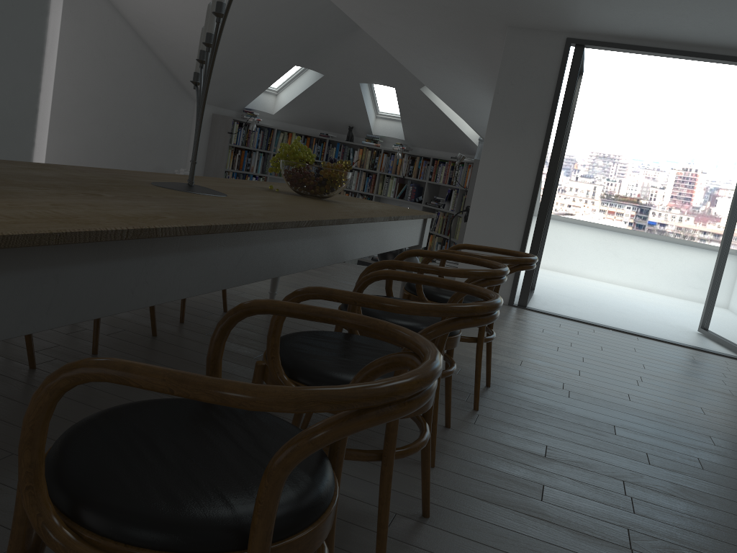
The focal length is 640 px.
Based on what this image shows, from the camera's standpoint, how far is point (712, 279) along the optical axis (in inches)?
244

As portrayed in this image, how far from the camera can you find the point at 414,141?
34.5 feet

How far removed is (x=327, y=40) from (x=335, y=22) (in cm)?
50

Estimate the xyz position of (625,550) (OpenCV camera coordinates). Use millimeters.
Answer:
(783, 891, 1941)

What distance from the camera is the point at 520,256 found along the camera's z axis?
317cm

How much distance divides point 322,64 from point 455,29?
3.71 metres

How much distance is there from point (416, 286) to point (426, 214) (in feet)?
2.51

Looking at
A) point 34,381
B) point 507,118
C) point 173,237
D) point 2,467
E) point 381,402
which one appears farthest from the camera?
point 507,118

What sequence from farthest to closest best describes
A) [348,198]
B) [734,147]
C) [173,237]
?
[734,147], [348,198], [173,237]

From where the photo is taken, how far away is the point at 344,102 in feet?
33.3

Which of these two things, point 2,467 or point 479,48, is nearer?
point 2,467

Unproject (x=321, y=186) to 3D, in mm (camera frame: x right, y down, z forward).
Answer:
(-220, -332, 2977)

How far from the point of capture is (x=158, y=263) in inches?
54.4

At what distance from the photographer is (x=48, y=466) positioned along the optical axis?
0.95 meters

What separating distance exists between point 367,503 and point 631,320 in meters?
5.06

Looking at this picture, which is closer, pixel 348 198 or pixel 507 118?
pixel 348 198

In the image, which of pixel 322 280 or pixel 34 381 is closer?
pixel 34 381

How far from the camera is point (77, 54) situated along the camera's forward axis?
7.05m

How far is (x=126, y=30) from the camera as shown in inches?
302

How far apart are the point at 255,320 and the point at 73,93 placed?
4.80 m

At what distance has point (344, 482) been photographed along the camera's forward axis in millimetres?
2038

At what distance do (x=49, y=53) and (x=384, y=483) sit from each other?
688cm

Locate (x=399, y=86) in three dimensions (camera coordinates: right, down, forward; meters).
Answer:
(0.45, -2.52, 9.44)
